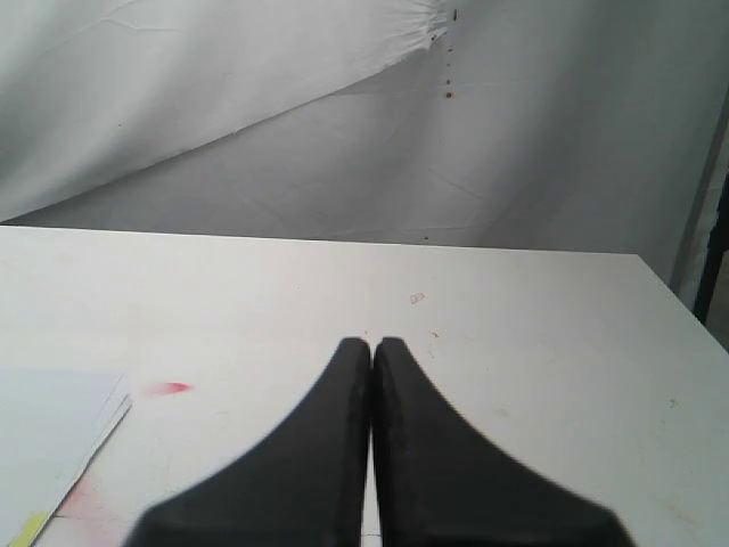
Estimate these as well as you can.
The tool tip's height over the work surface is 20.4 cm.
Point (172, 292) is 0.0 cm above the work surface.
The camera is 28.5 cm above the work surface.
